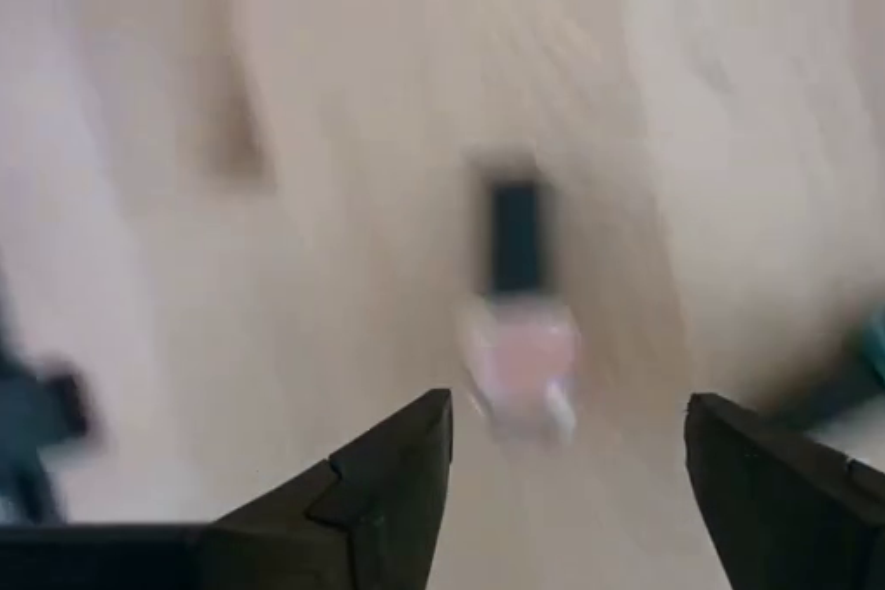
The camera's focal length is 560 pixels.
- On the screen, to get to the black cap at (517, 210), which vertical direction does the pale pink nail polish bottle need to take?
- up
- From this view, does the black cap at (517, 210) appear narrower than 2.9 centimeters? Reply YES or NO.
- YES
